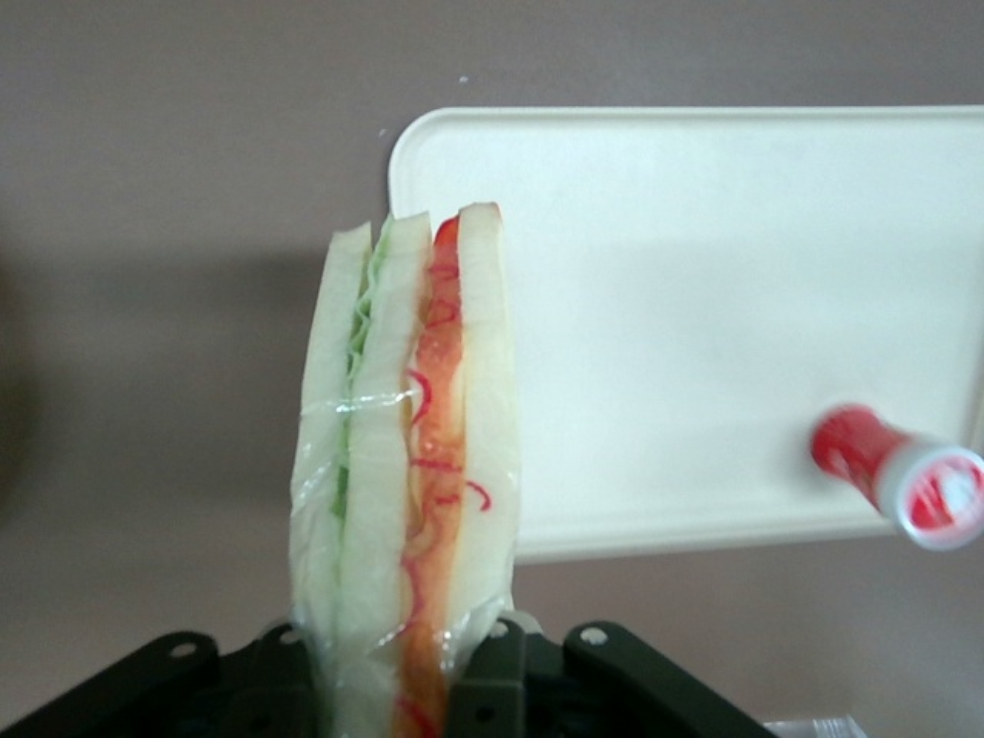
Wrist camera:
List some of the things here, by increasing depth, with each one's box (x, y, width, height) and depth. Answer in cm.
- red bottle: [812, 406, 172, 144]; 30.4 cm
- white tray: [389, 108, 595, 453]; 34.7 cm

